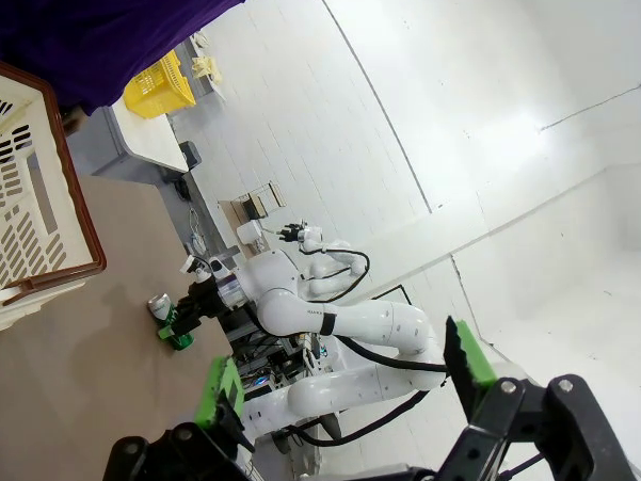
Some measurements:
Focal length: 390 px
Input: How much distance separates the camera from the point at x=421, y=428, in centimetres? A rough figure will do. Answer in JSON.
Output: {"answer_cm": 381}
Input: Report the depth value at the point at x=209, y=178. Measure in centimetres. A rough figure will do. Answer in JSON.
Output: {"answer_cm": 454}
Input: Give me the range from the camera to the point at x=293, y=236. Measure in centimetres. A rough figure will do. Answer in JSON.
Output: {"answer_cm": 301}
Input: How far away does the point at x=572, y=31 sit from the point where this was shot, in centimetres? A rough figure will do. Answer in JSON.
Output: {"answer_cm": 368}
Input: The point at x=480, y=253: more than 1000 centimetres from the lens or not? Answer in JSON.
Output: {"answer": false}
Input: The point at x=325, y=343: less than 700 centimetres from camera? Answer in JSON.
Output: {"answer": true}
